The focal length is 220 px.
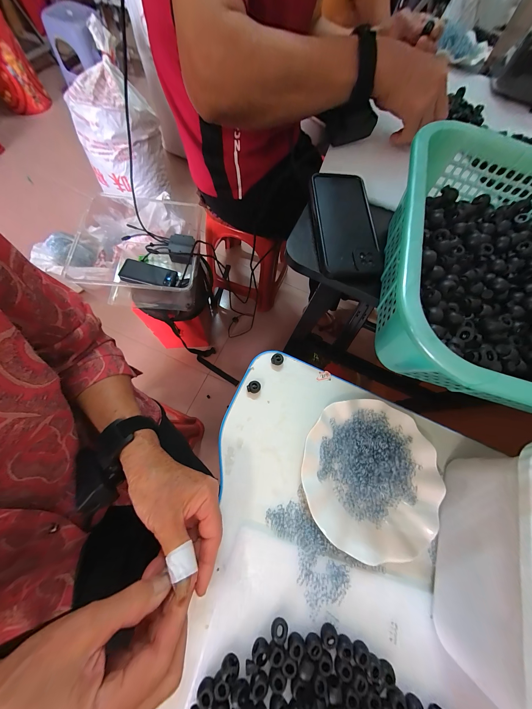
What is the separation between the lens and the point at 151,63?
1.03m

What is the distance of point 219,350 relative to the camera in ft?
3.31

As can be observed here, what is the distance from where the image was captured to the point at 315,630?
0.789ft

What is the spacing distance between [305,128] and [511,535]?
36.28 inches

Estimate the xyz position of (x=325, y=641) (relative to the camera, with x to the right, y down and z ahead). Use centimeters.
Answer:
(6.2, 30.2, 23.5)

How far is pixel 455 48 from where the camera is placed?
50.7 cm

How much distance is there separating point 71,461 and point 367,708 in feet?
1.31

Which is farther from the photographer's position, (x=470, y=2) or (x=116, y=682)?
(x=470, y=2)

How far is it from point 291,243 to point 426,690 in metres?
0.52

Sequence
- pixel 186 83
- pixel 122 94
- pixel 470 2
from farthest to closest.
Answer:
pixel 470 2 > pixel 122 94 > pixel 186 83

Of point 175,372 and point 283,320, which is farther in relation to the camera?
point 283,320

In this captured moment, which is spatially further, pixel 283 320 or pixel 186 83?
pixel 283 320

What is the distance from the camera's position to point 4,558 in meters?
0.22

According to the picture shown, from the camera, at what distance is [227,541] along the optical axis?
0.27m

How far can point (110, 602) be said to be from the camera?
6.89 inches

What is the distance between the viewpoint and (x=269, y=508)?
11.08 inches

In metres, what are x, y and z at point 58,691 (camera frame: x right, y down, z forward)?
(-0.131, 0.212, 0.140)

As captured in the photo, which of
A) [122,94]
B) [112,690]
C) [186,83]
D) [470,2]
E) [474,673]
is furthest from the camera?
[470,2]

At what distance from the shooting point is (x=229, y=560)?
261mm

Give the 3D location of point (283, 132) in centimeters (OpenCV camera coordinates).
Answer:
(4.2, -53.1, 53.4)

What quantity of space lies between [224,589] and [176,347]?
866 millimetres

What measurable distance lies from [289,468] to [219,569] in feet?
0.44

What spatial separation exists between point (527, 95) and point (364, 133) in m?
0.48
